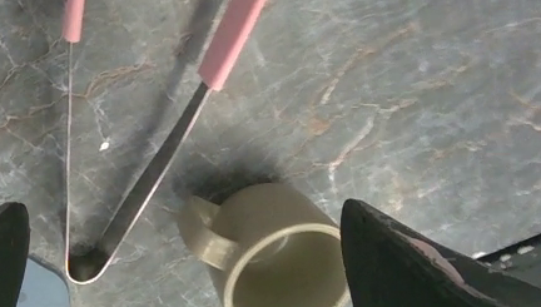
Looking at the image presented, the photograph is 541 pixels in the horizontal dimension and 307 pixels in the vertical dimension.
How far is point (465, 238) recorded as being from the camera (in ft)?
1.211

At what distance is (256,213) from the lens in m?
0.247

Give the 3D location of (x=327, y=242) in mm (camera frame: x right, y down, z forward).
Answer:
(26, 42, 265)

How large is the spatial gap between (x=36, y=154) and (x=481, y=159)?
253 mm

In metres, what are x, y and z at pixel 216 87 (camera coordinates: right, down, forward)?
(-0.023, -0.027, 0.218)

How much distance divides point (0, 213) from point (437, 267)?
9.5 centimetres

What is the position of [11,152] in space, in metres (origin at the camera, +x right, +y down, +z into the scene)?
(-0.111, -0.001, 0.219)

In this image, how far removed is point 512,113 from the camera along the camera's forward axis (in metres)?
0.334

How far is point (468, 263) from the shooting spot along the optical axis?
10.5 centimetres

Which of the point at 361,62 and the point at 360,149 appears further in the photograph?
the point at 360,149

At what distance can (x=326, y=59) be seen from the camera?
0.266 metres

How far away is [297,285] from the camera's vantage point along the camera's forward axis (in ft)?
0.914

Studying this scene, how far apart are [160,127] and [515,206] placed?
0.247 m

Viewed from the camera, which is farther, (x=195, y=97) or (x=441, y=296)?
(x=195, y=97)

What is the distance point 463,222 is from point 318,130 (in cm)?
13.5

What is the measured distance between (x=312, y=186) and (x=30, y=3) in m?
0.169

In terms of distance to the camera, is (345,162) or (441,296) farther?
(345,162)

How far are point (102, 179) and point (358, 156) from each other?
0.137 metres

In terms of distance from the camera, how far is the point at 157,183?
25.3 cm

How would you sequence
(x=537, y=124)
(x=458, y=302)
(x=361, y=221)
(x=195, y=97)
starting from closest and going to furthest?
(x=458, y=302), (x=361, y=221), (x=195, y=97), (x=537, y=124)

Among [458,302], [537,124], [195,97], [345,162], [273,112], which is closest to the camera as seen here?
[458,302]

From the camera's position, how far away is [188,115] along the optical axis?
24.5 cm

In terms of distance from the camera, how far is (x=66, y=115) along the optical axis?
223 millimetres
